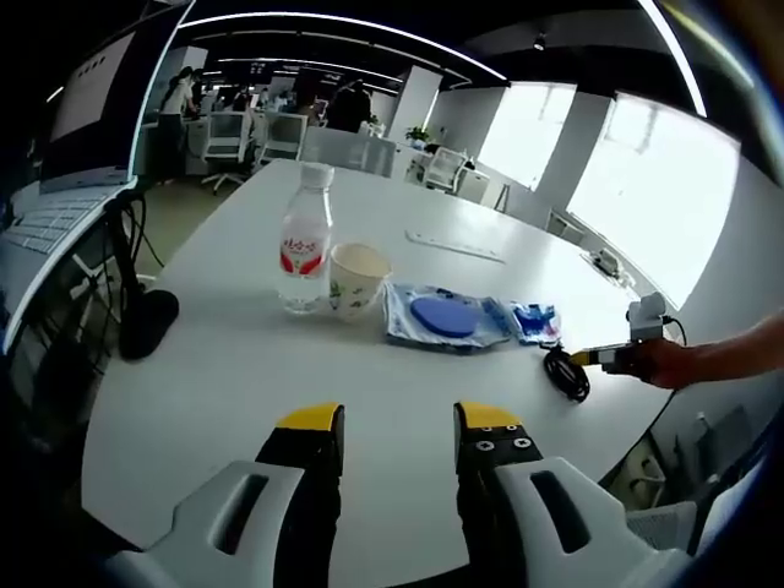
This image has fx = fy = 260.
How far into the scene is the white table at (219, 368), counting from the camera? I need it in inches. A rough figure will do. 8 inches
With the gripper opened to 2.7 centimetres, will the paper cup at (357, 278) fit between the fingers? No
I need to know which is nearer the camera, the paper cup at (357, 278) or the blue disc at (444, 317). The paper cup
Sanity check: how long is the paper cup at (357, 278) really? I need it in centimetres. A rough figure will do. 9 centimetres
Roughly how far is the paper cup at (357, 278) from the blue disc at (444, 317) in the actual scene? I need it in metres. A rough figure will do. 0.15 metres
